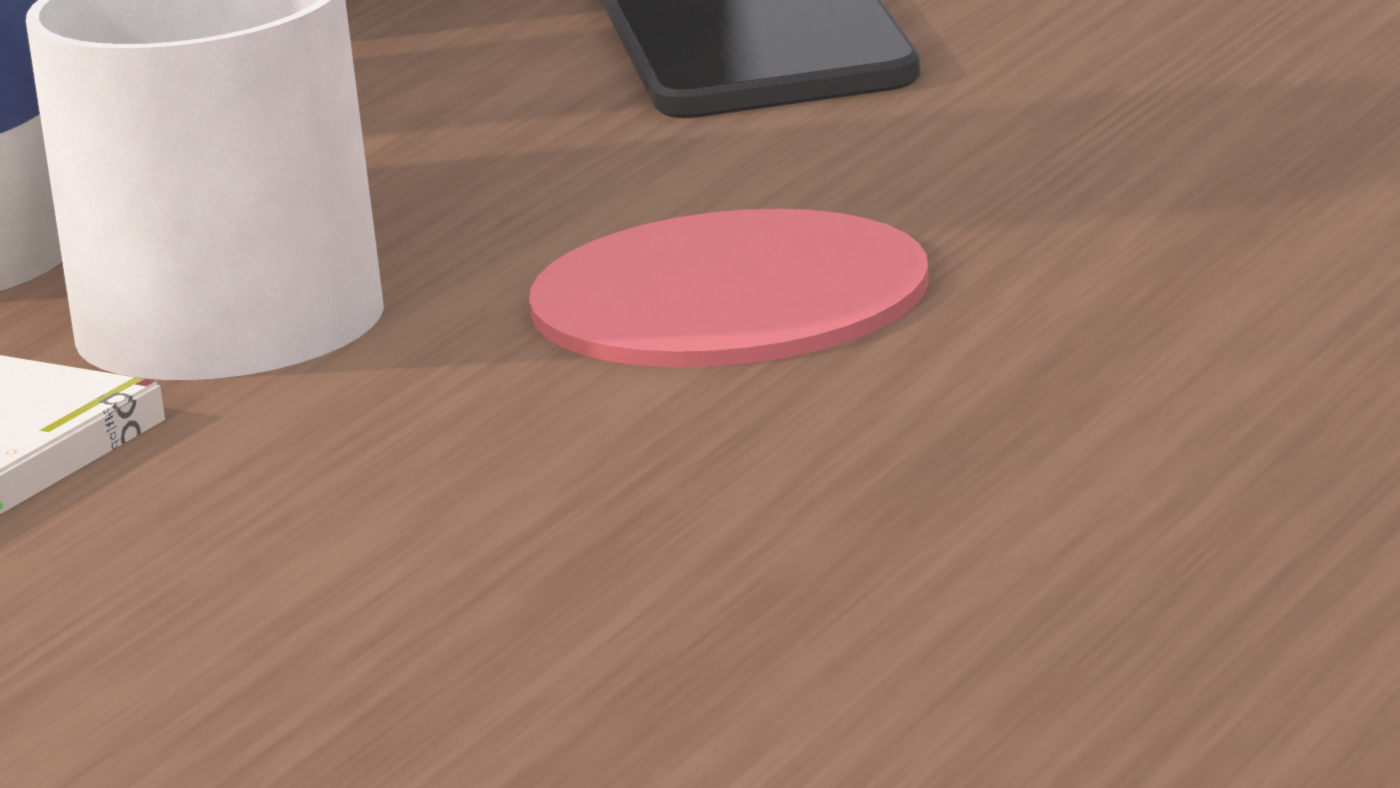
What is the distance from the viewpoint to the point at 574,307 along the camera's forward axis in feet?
3.684

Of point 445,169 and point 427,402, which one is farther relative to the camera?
point 445,169

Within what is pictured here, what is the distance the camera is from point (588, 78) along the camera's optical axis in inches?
51.32

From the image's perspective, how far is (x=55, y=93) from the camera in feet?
3.615

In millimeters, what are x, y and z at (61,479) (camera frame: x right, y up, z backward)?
(-145, -19, -1062)

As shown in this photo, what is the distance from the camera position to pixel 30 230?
3.894 feet

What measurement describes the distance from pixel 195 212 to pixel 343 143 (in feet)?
0.137

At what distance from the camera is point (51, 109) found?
110.6cm

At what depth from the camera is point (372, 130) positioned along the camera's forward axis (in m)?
1.278

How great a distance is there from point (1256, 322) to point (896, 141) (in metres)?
0.172

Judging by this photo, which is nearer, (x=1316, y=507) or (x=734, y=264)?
(x=1316, y=507)

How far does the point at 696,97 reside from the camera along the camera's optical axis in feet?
4.130

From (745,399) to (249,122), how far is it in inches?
5.30

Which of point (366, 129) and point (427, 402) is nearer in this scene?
point (427, 402)

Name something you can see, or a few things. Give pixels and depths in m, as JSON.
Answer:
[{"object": "mug", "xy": [206, 182], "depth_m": 1.094}]

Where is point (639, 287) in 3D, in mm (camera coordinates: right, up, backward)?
(-15, 26, -1132)

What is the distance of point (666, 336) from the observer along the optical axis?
1.099 meters

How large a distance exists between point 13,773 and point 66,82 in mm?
230
